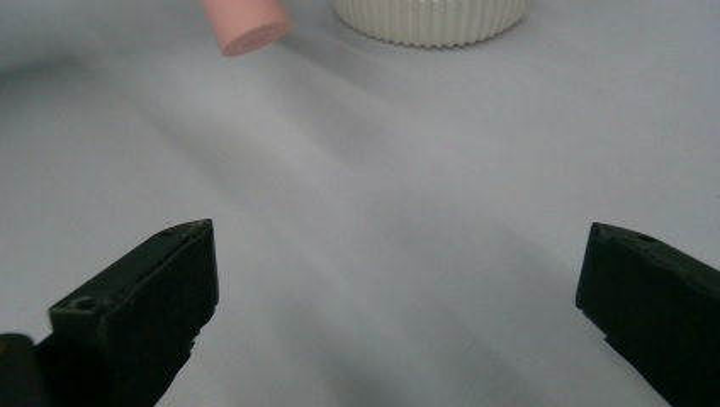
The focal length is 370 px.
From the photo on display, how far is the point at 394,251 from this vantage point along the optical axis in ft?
0.488

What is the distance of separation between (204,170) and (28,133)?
14.1 cm

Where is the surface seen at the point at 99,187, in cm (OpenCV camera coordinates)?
(-13.8, -0.8, 19.5)

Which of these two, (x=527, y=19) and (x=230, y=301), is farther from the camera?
(x=527, y=19)

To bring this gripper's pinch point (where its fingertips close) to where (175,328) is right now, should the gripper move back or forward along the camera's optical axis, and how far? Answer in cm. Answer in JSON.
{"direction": "back", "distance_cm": 4.1}

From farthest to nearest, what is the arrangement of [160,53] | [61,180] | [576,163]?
[160,53] → [61,180] → [576,163]

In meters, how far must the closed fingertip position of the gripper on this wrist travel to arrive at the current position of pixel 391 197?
0.055

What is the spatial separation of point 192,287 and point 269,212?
0.308 ft

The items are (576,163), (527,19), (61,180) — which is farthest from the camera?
(527,19)

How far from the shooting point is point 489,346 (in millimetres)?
122

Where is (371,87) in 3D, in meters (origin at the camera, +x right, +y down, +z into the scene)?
(0.007, -0.069, 0.221)

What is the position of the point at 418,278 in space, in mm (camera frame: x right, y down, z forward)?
(22, 29, 140)

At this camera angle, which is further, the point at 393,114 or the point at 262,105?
the point at 262,105

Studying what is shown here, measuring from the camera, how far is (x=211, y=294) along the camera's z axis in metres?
0.085

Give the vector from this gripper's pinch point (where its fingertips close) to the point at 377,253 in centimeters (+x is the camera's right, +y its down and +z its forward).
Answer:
(-0.1, 1.4, 3.7)

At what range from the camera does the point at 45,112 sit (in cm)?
24.8

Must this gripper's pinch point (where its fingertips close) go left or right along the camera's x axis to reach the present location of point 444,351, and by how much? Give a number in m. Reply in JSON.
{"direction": "right", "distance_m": 0.019}

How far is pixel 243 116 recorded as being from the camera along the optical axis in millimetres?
218

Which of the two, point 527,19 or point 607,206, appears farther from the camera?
point 527,19

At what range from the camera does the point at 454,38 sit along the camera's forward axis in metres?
0.230

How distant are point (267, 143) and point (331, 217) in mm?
66

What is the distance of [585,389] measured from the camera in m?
0.111

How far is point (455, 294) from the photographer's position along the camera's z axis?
0.135m

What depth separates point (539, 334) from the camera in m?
0.122

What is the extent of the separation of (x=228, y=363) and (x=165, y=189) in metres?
0.102

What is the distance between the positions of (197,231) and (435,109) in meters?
0.154

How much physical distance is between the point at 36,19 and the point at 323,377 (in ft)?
1.477
